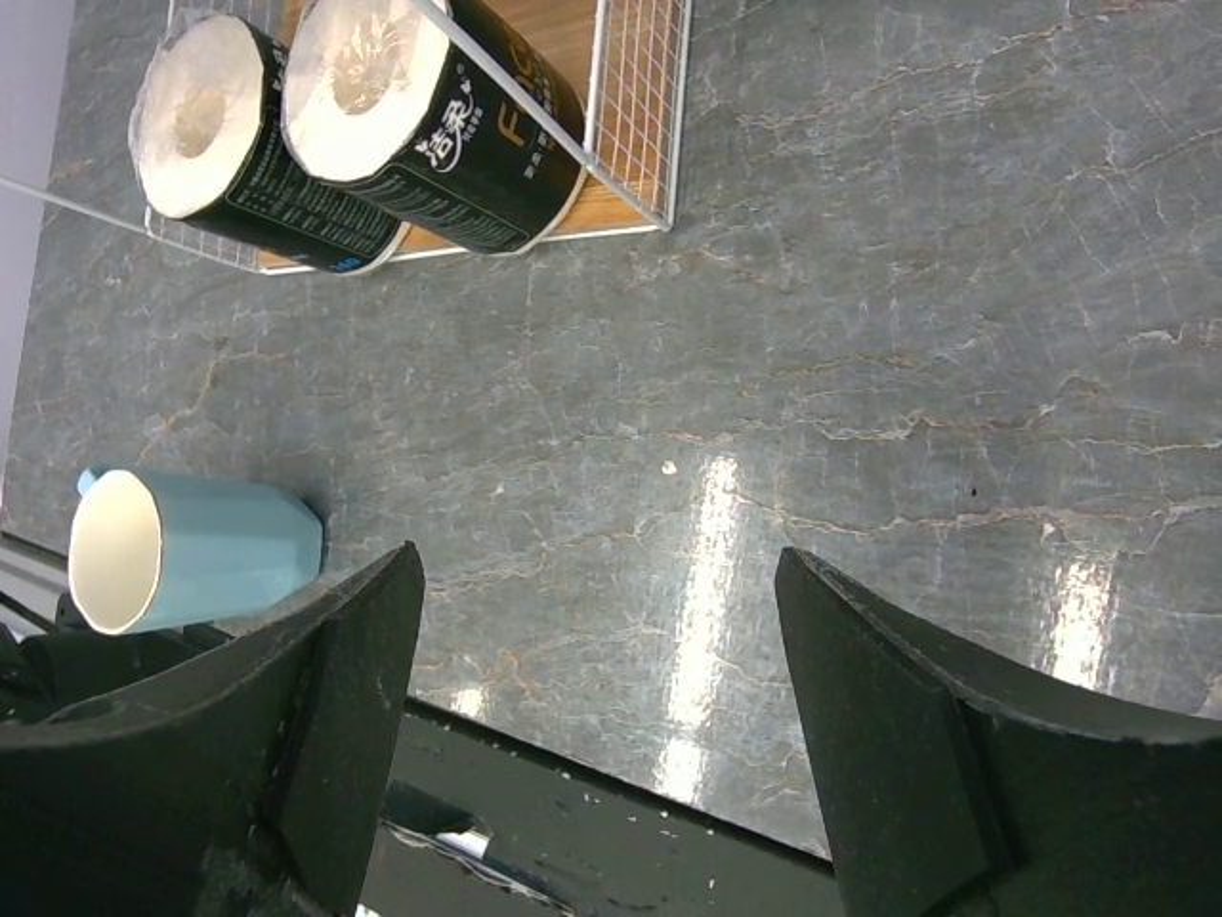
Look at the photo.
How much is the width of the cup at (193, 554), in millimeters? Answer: about 76 mm
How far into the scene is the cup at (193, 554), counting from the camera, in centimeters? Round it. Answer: about 37 cm
